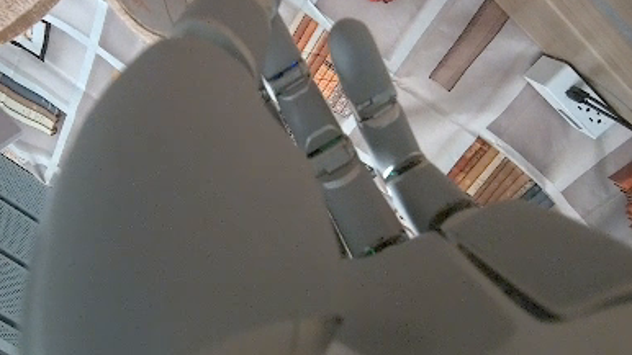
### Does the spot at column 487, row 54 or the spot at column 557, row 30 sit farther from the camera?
the spot at column 487, row 54

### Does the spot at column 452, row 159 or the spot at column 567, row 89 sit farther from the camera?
the spot at column 452, row 159

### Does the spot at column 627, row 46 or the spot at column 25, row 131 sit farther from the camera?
the spot at column 25, row 131

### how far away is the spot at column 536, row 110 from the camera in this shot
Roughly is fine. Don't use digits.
seventy-four centimetres

